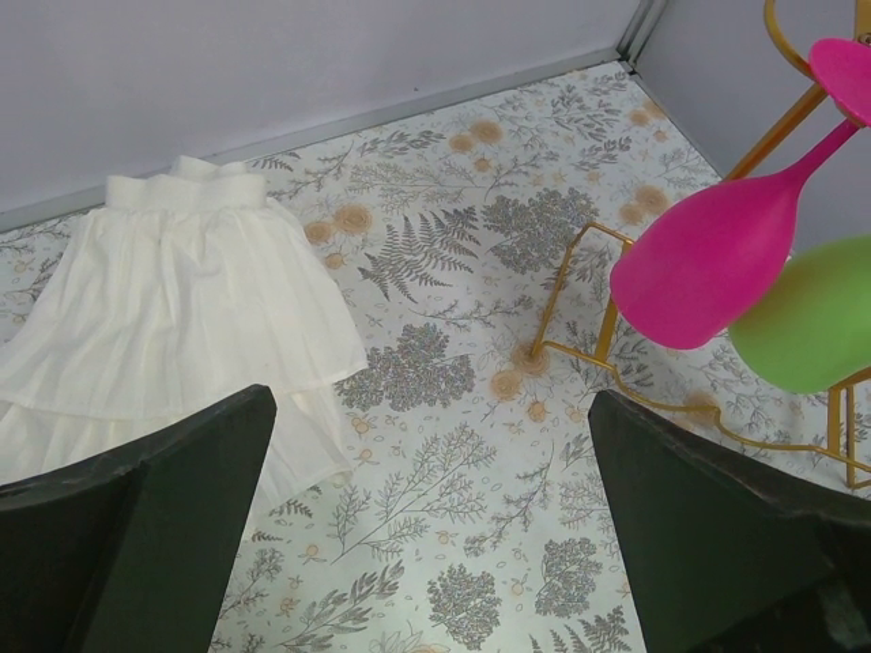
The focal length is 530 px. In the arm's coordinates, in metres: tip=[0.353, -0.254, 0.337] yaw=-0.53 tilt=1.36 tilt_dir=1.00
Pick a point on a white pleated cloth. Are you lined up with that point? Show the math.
White pleated cloth: pixel (188, 293)
Spot straight below the gripper: (364, 538)
Offset right in the image ~ -0.161 m
Offset up in the image ~ 0.183 m
Image right, in the arm's axes = (cos(yaw), sin(yaw)) = (cos(-0.53), sin(-0.53)) = (0.863, -0.506)
Image up, in the arm's axes = (-sin(yaw), cos(yaw)) = (0.506, 0.863)
Move = offset right * image right + offset up * image up = -0.161 * (0.863, -0.506) + 0.183 * (0.506, 0.863) = (-0.046, 0.239) m
New position = tip + move = (0.353, -0.254) + (-0.046, 0.239) = (0.307, -0.015) m
Length of the move = sqrt((-0.046)**2 + 0.239**2) = 0.243 m
Lined up (within 0.02 m)? 0.243 >= 0.02, so no
